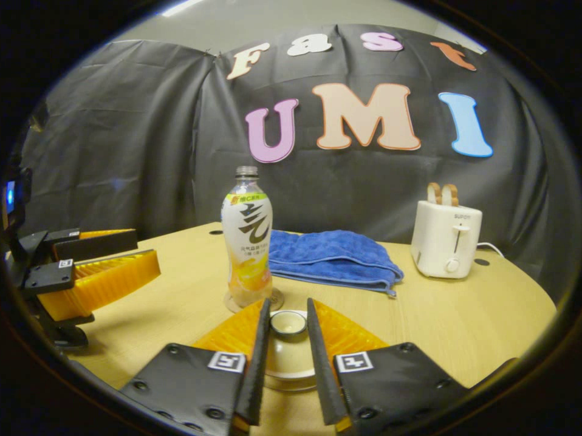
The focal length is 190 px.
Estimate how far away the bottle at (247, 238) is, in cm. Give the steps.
Physical size ≈ 5.3 cm
Edge pixels: (224, 238), (270, 238)
Apparent size = 270 - 224 = 46 px
Distance = focal length * physical size / apparent size = 190 * 5.3 / 46 = 21.9 cm
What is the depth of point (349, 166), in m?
0.646
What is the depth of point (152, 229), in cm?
81.6
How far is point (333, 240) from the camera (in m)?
0.428
